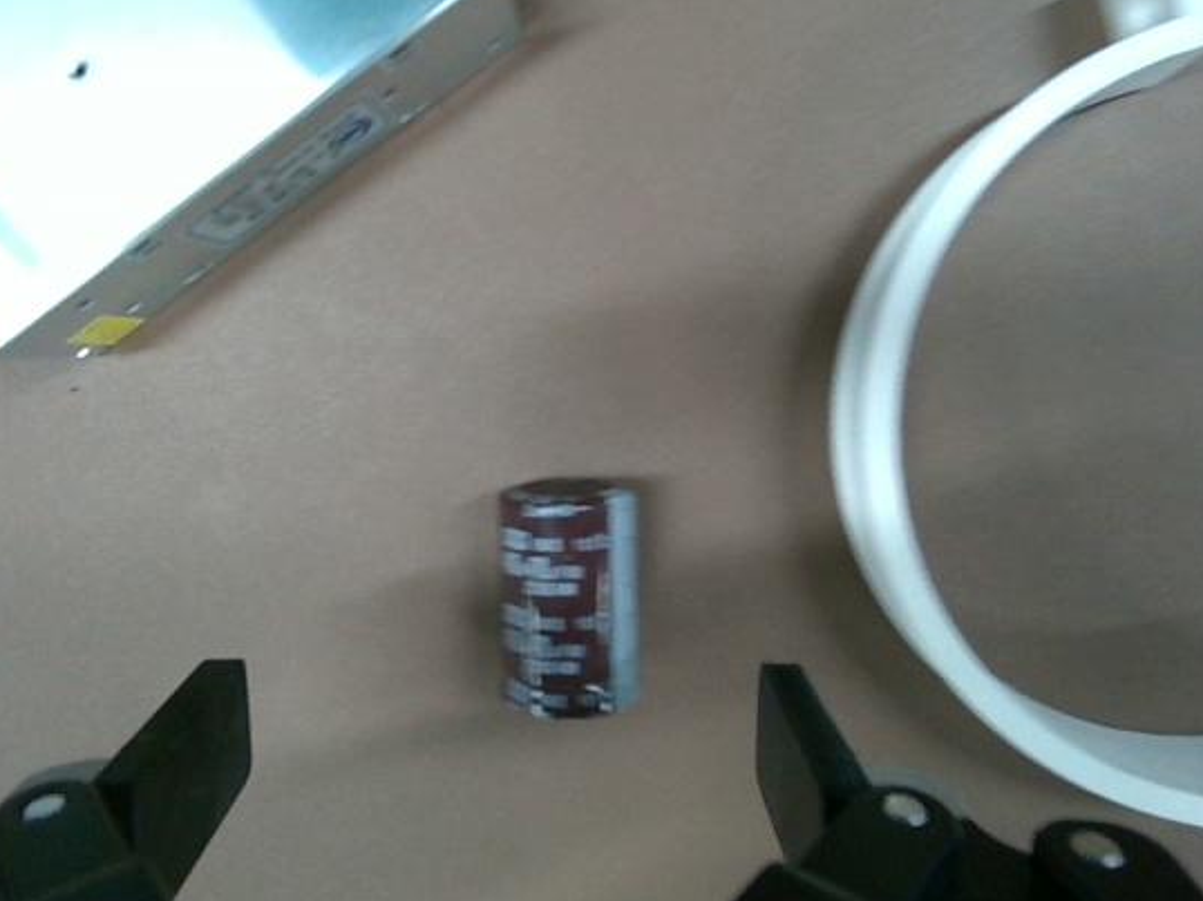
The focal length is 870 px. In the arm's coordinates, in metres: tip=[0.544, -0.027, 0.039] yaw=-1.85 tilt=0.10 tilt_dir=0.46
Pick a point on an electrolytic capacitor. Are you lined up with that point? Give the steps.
Electrolytic capacitor: at (566, 600)
Where the gripper would land: (513, 679)
Offset right in the picture ~ 0.012 m
Offset up in the picture ~ 0.017 m
Picture right, in the arm's axes = (cos(yaw), sin(yaw)) = (cos(-1.85), sin(-1.85)) = (-0.276, -0.961)
Picture up, in the arm's axes = (-sin(yaw), cos(yaw)) = (0.961, -0.276)
Move = offset right * picture right + offset up * picture up = 0.012 * (-0.276, -0.961) + 0.017 * (0.961, -0.276) = (0.013, -0.016) m
Goal = tip + move = (0.544, -0.027) + (0.013, -0.016) = (0.557, -0.043) m
Length of the move = sqrt(0.013**2 + (-0.016)**2) = 0.021 m
Lined up (within 0.02 m)? 0.021 >= 0.02, so no
